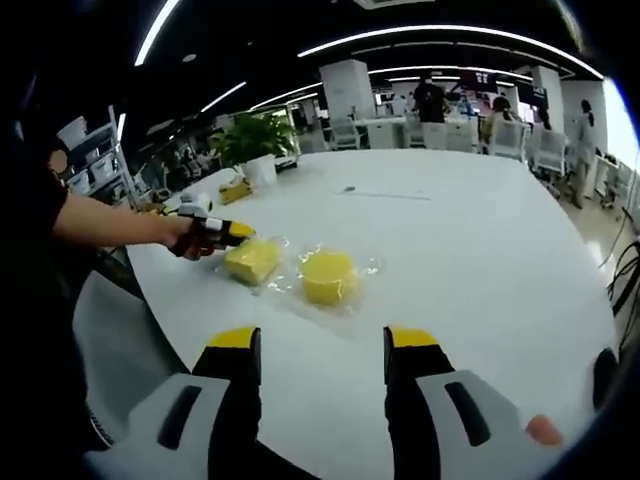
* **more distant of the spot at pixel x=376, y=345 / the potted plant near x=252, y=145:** potted plant near x=252, y=145
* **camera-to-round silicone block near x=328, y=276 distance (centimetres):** 27.7
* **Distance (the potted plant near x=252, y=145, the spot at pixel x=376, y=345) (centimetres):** 80.2
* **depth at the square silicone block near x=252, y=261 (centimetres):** 34.3
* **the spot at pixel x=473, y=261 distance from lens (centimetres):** 27.6
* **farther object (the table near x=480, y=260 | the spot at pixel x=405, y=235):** spot at pixel x=405, y=235
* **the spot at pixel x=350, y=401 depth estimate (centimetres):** 16.5
